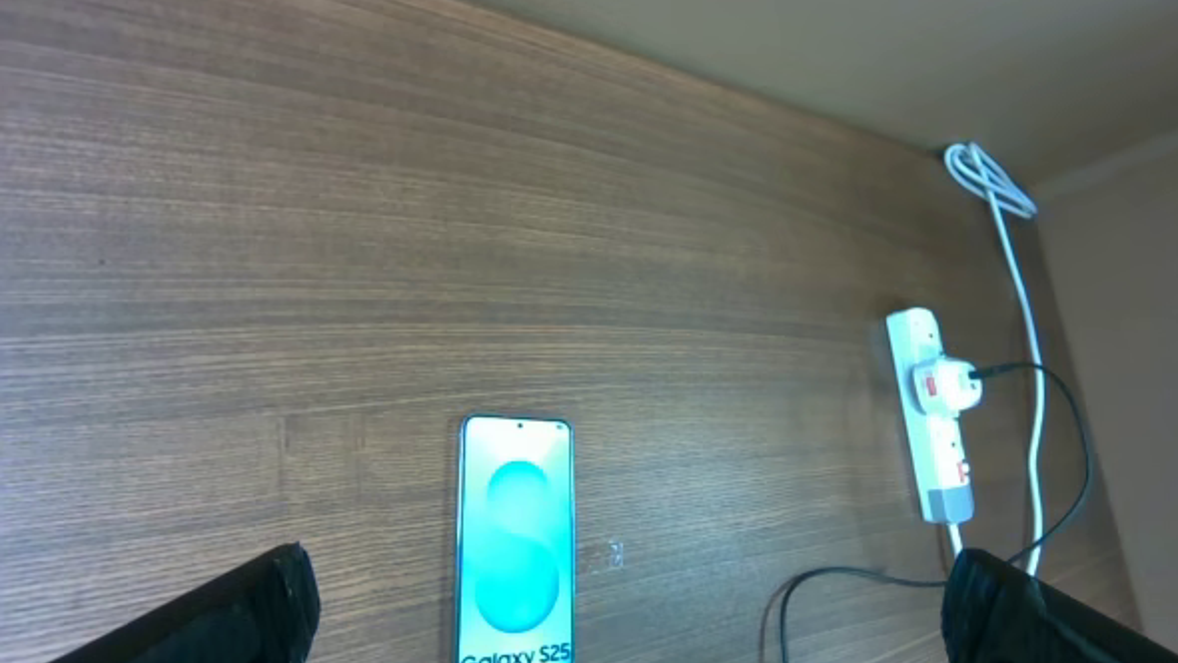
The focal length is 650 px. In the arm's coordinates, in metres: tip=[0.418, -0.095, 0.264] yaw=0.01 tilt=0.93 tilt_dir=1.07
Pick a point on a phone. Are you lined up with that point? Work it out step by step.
Phone: at (516, 542)
Going straight down, the gripper lands at: (325, 564)
Gap right in the image ≈ 0.097 m
Gap up in the image ≈ 0.013 m
Image right, in the arm's axes = (cos(yaw), sin(yaw)) = (cos(0.01), sin(0.01)) = (1.000, 0.010)
Image up, in the arm's axes = (-sin(yaw), cos(yaw)) = (-0.010, 1.000)
Move = gap right × image right + gap up × image up = 0.097 × (1.000, 0.010) + 0.013 × (-0.010, 1.000) = (0.097, 0.014) m
New position = tip + move = (0.418, -0.095) + (0.097, 0.014) = (0.515, -0.081) m
Length of the move = √(0.097² + 0.014²) = 0.098 m
Lined up (within 0.02 m)? 0.098 ≥ 0.02, so no
